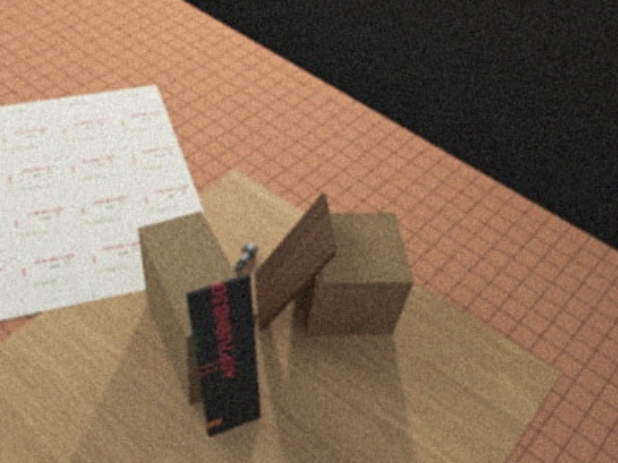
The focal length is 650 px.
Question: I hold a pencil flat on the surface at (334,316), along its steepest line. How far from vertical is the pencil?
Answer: Around 0°.

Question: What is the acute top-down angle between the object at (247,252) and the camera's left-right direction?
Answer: Around 67°.

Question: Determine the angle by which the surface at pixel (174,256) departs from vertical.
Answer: Around 90°.

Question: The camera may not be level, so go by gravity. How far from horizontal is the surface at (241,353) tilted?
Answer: Around 74°.

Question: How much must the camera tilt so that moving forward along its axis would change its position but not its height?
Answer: Around 46°.

